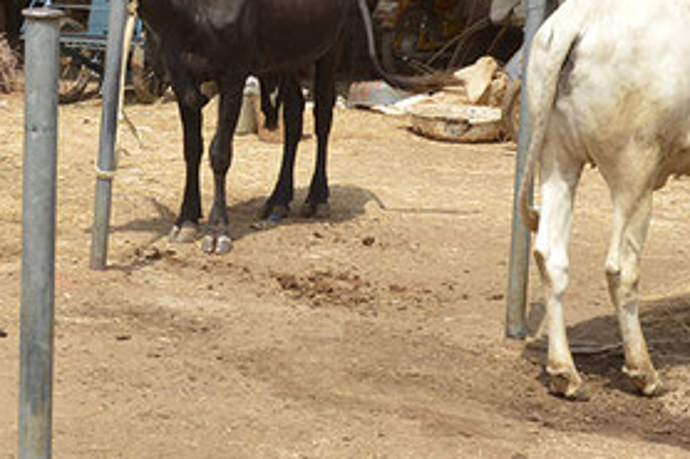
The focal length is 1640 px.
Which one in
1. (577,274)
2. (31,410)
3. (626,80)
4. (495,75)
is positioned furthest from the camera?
(495,75)

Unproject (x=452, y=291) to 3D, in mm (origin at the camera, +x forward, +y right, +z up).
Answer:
(8225, 534, -306)

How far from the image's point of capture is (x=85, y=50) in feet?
44.8

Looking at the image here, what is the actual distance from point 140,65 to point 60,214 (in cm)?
496

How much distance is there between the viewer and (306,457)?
538 cm

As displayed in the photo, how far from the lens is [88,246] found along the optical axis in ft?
27.8

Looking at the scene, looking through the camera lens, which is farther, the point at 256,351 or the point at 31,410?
the point at 256,351

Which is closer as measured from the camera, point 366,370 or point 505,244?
point 366,370

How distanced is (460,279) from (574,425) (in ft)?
8.03

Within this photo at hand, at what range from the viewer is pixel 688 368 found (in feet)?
23.3

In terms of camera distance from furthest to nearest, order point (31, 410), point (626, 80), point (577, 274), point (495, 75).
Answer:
point (495, 75) → point (577, 274) → point (626, 80) → point (31, 410)

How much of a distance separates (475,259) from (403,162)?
300 centimetres

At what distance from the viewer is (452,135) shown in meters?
12.8

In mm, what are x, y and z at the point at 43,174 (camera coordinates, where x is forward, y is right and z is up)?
(3742, -694, 125)

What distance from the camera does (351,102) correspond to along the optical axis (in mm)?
14192

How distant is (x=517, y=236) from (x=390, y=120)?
659 centimetres

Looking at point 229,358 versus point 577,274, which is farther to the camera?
point 577,274

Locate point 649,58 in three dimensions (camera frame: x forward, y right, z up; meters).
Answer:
(6.25, 1.15, 0.65)

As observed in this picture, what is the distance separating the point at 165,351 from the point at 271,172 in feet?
15.4

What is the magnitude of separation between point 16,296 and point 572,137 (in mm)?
2614

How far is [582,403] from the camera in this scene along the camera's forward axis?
6428 millimetres

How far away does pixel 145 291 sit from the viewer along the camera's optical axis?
7703 mm

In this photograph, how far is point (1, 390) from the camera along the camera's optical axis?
5891 mm
